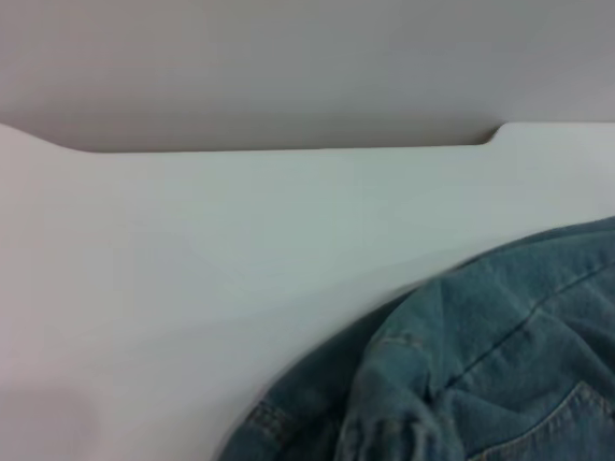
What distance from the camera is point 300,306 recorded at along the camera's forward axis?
32.8 centimetres

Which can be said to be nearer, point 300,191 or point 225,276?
point 225,276

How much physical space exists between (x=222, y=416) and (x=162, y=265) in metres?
0.08

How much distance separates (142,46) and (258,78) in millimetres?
73

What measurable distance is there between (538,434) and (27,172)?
275 mm

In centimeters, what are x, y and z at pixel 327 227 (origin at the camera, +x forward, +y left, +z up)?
(37.3, -1.1, 0.2)

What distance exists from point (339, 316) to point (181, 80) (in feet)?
0.49

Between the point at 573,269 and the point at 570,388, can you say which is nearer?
the point at 570,388

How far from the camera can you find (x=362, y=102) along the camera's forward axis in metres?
0.43

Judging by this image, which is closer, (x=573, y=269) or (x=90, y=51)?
(x=90, y=51)

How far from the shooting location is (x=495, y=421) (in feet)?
1.04

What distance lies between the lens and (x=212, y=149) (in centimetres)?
40.2

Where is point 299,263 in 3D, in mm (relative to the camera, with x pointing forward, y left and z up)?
(345, 4, -18)

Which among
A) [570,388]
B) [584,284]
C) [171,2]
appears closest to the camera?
[171,2]

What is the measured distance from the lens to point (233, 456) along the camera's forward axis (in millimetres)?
258

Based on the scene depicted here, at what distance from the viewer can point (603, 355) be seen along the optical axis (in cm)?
38.0

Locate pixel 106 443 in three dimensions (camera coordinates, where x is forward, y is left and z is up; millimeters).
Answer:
(247, 75, -80)

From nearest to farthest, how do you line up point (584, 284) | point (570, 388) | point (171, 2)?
point (171, 2)
point (570, 388)
point (584, 284)

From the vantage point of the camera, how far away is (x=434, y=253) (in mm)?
400

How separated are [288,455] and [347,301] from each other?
0.10 metres

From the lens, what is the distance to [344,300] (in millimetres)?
343

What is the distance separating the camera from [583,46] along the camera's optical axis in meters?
0.49

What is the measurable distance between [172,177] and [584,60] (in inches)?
13.57
